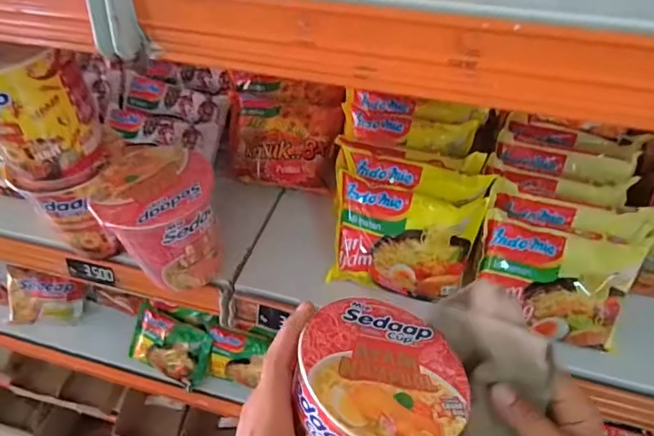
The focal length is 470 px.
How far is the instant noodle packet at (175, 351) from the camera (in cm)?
80.5
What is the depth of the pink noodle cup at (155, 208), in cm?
46.0
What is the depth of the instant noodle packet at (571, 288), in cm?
41.8
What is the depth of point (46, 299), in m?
0.89
